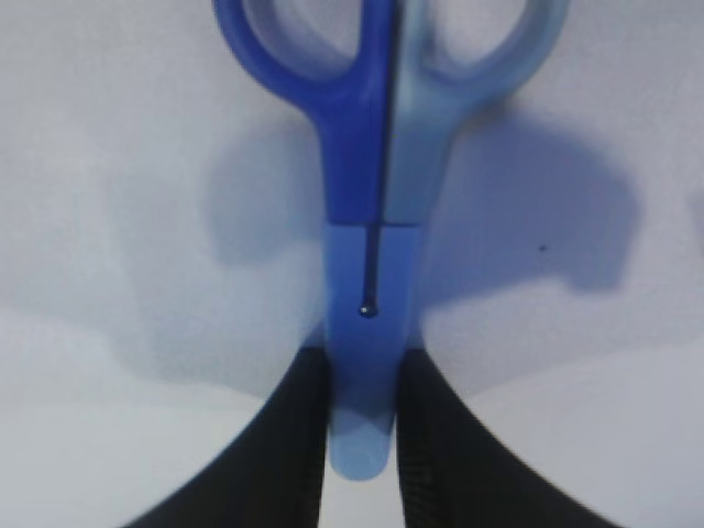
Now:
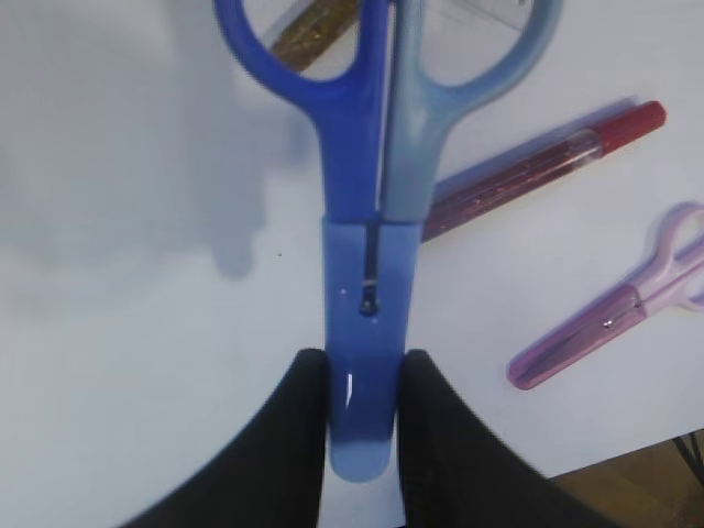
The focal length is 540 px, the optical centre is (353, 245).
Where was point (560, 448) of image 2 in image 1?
out of view
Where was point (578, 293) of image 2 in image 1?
out of view
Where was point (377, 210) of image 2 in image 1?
moved
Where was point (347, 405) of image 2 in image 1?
moved
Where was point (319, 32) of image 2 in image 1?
out of view
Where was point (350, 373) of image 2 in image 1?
moved
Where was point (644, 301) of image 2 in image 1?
out of view
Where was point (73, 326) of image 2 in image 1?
[210, 328]
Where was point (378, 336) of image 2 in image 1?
moved
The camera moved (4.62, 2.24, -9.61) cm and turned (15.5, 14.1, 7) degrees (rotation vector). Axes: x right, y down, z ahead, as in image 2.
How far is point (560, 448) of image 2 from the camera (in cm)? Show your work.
Match in image 1: out of view, so can't triangulate
Estimated depth: about 26.1 cm
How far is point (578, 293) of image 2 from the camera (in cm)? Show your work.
Match in image 1: out of view, so can't triangulate
Estimated depth: about 24.3 cm
